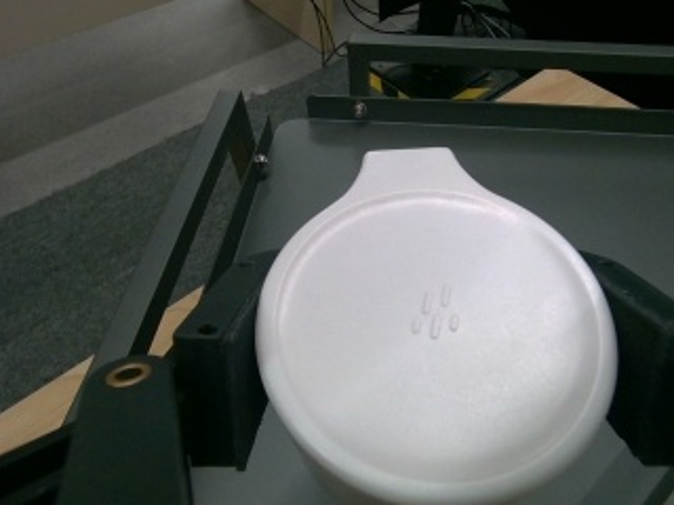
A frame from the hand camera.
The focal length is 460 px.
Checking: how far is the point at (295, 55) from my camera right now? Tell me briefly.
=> The camera is 1.911 meters from the point at (295, 55).
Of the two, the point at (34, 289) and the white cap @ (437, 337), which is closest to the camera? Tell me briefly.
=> It's the white cap @ (437, 337).
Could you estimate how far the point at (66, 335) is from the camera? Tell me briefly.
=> Approximately 1.173 meters.
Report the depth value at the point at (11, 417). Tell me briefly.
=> It's roughly 0.361 meters from the lens.
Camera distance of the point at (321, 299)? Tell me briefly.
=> I'd say 0.086 meters.
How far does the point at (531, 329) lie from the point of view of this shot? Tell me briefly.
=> About 0.079 meters from the camera.
